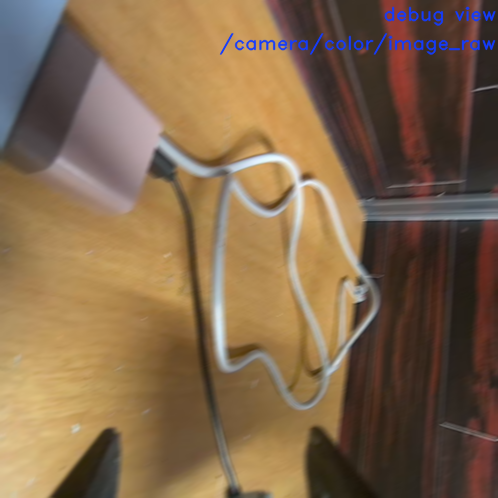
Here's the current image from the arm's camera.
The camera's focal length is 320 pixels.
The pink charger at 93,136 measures 2 in across.
